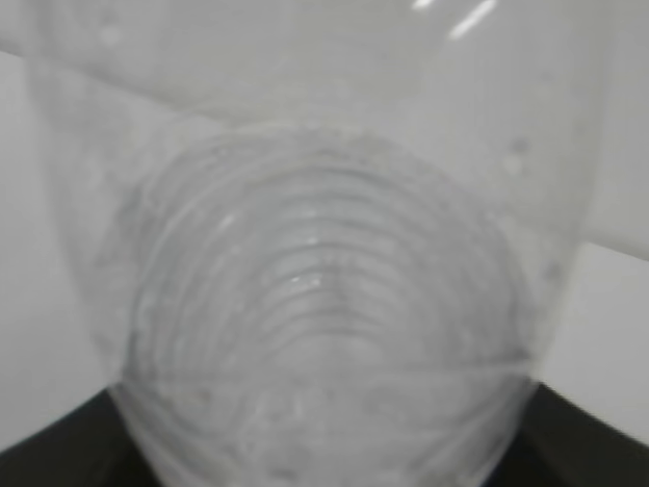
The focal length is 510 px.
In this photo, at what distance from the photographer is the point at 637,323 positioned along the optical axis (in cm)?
35.4

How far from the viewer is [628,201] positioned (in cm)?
39.3

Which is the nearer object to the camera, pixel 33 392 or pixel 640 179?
pixel 33 392

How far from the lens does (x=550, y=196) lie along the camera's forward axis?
1.304 ft

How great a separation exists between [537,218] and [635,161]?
0.253ft

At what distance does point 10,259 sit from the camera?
31.7cm

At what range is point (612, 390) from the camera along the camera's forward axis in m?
0.309

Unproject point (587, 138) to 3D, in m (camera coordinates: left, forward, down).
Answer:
(-0.192, 0.373, -0.077)

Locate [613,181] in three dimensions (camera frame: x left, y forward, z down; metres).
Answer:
(-0.217, 0.385, -0.047)

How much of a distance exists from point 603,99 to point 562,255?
0.116 m

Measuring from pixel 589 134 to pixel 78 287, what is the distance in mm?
361

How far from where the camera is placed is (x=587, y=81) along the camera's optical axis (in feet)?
1.151

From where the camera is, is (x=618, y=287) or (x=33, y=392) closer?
(x=33, y=392)

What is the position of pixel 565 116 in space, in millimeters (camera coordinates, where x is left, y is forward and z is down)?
(-174, 368, -92)

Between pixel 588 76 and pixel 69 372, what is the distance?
1.212 feet

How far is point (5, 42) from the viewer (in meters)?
0.492

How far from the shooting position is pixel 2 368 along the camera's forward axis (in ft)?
0.866

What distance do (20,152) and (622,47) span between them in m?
0.436

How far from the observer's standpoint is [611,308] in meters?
0.361
